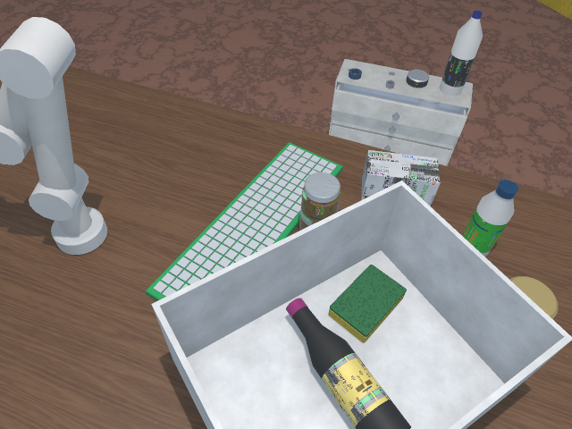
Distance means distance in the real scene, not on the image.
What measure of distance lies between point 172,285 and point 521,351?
0.52 m

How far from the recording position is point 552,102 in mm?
2681

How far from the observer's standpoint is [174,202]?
886 mm

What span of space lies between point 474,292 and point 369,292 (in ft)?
0.51

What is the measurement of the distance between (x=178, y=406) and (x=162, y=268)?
0.23 meters

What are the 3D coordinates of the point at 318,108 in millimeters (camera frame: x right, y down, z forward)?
(181, -587, 2579)

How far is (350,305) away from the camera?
722 millimetres

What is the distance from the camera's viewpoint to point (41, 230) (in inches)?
32.87

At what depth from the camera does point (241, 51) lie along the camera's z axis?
292.8cm

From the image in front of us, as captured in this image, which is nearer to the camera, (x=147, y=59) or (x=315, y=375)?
(x=315, y=375)

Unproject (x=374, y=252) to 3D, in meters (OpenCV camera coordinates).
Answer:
(0.156, 0.067, 0.817)

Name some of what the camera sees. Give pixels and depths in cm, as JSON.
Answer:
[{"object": "keyboard", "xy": [248, 220], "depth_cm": 84.2}, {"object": "sponge", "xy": [366, 303], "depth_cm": 72.4}]

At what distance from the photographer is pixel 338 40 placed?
304.5 centimetres

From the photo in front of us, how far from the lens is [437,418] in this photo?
2.112 ft

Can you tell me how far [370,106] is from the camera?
1.83 metres

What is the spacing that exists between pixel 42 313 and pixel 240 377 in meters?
0.33

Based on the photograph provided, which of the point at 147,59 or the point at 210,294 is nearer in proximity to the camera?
the point at 210,294
